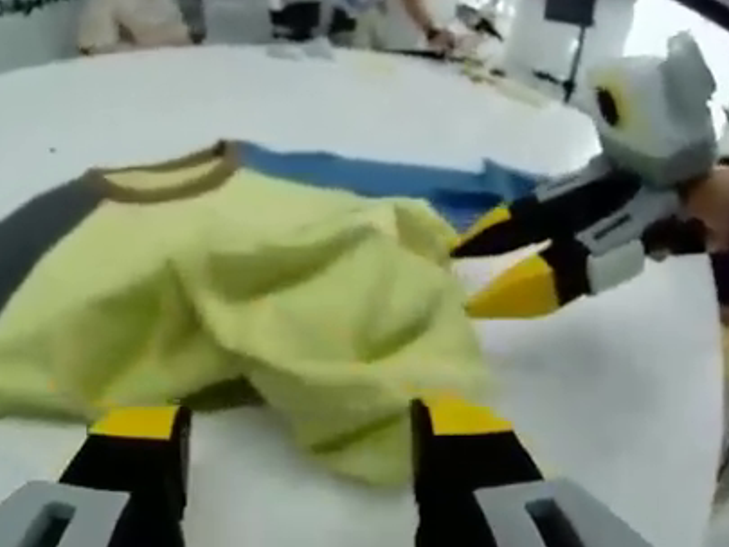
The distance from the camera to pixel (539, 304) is 18 cm.
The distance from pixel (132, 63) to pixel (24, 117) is 34 cm.
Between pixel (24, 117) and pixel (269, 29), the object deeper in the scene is pixel (269, 29).
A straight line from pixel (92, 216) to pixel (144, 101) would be 30 cm long.
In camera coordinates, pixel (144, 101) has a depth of 42 cm.
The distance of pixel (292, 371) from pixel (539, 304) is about 12 cm.
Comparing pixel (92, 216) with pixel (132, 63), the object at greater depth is pixel (132, 63).
